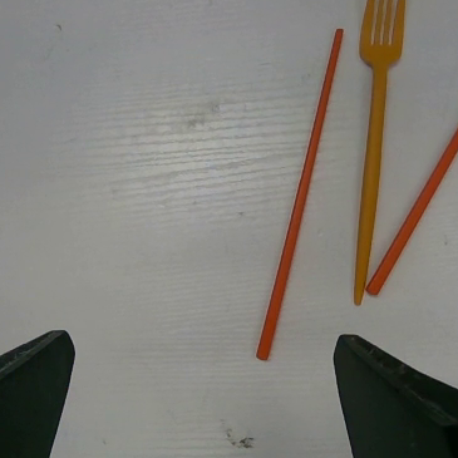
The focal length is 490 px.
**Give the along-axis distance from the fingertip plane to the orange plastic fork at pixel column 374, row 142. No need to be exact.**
0.15 metres

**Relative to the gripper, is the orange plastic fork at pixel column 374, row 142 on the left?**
no

